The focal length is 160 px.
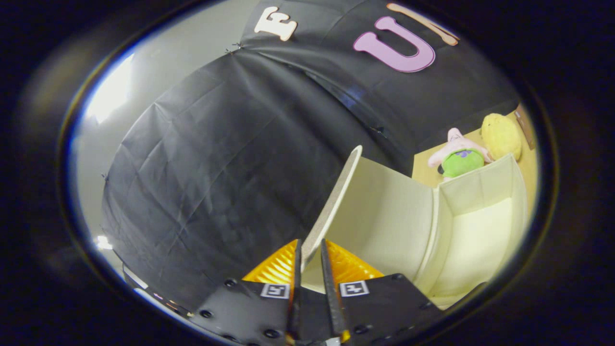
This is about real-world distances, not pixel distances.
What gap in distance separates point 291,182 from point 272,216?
163mm

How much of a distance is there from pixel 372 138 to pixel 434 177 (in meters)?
0.381

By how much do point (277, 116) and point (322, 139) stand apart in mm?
225

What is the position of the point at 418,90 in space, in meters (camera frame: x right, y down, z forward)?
(0.454, -0.435, 0.445)

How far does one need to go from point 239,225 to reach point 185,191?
27.8cm

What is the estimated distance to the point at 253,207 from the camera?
1.770ft

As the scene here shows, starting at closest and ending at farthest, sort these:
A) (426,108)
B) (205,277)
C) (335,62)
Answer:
1. (205,277)
2. (426,108)
3. (335,62)

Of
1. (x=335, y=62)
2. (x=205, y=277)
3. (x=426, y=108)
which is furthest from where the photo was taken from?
(x=335, y=62)

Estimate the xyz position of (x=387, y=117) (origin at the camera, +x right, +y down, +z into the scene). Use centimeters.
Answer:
(36.6, -33.9, 64.5)

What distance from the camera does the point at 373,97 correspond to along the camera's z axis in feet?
2.008

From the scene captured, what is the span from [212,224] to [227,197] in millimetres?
138

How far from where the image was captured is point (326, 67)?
595mm

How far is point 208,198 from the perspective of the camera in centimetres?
50.2

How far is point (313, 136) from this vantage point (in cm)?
64.6

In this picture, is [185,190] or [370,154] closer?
[185,190]

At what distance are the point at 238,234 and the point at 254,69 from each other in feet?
3.048

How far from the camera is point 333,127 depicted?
26.65 inches

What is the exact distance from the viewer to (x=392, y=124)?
25.78 inches

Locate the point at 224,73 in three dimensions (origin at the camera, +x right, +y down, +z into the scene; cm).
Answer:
(-49.9, -69.0, 59.0)

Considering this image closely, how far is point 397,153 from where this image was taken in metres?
0.743

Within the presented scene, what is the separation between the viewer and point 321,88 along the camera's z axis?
673mm

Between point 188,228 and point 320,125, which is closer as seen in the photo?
point 188,228

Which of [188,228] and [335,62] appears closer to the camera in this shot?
[188,228]
